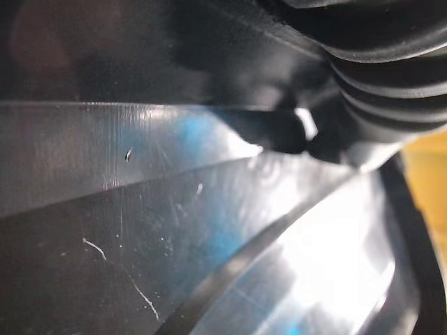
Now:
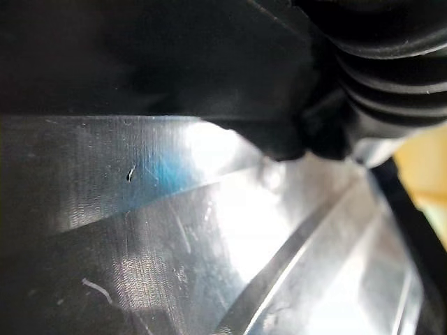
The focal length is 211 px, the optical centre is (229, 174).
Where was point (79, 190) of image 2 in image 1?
moved
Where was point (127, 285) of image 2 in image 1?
moved
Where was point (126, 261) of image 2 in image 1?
moved
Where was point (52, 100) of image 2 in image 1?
moved
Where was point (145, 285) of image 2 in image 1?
moved
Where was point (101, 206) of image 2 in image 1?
moved
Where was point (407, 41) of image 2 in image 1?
on the gripper
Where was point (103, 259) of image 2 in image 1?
moved
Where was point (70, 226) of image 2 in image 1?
moved
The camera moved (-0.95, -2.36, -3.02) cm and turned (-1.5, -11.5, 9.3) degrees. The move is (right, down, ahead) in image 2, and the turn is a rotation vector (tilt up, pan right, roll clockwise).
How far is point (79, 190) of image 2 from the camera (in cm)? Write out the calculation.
Same point in image 1: it moved, so can't triangulate
Depth by eye ≈ 6.6 cm
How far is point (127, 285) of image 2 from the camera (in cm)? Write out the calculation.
Same point in image 1: it moved, so can't triangulate
Depth by eye ≈ 6.7 cm
